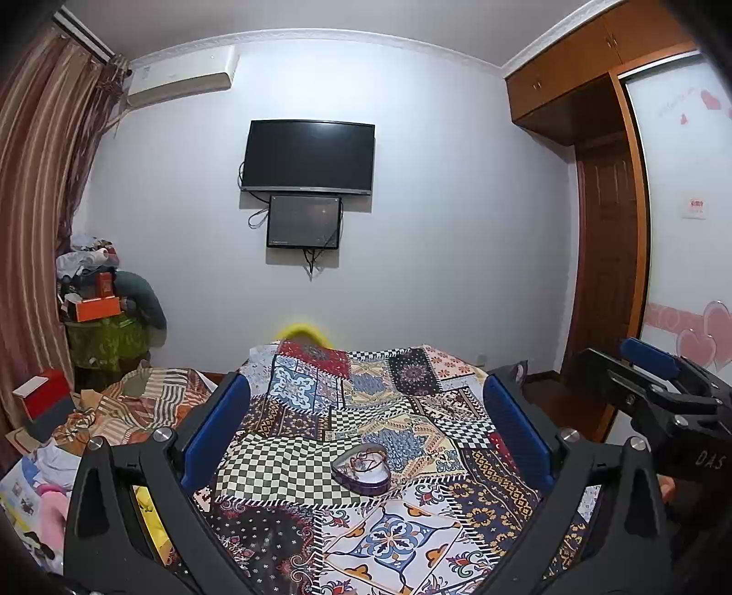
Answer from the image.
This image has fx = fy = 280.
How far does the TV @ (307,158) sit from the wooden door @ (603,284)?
86.8 inches
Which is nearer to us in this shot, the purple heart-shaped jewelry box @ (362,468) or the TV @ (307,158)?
The purple heart-shaped jewelry box
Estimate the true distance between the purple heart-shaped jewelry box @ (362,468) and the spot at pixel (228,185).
62.7 inches
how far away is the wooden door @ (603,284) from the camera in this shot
60.5 inches
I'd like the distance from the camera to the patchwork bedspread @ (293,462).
17.0 inches
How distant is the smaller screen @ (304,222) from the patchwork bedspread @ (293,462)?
49.4 inches
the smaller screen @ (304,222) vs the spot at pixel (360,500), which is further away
The smaller screen @ (304,222)
